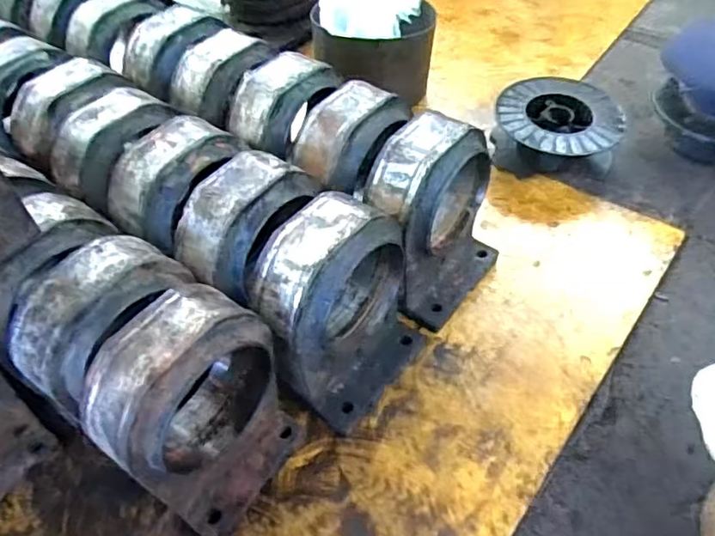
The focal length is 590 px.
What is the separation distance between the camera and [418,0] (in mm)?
1405

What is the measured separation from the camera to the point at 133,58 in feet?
3.515

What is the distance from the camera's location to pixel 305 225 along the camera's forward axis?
74.3 centimetres

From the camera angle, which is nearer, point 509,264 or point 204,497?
point 204,497

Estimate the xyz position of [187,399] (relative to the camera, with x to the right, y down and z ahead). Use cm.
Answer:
(-22.8, 17.7, 79.3)

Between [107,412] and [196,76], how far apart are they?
0.624 metres

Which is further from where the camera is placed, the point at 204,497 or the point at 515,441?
the point at 515,441

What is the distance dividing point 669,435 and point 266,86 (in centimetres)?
81.5

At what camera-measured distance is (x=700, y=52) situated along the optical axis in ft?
3.794

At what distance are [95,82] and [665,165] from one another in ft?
3.679

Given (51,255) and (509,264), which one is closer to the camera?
(51,255)

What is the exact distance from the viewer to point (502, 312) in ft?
3.338

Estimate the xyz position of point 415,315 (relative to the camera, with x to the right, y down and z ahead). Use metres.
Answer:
(0.099, 0.082, 1.010)

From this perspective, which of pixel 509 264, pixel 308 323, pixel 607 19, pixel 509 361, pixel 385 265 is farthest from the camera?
pixel 607 19

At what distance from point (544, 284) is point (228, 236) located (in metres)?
0.581

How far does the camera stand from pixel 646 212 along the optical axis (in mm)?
1176

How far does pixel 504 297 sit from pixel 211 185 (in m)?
0.542

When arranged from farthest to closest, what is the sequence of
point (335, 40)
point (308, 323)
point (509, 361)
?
point (335, 40)
point (509, 361)
point (308, 323)

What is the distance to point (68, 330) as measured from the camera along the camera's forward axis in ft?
2.181

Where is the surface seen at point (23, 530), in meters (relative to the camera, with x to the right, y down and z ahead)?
(-0.456, 0.359, 0.808)

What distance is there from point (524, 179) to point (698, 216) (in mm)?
343

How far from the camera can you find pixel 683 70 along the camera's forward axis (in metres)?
1.170

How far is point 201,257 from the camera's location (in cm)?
78.5
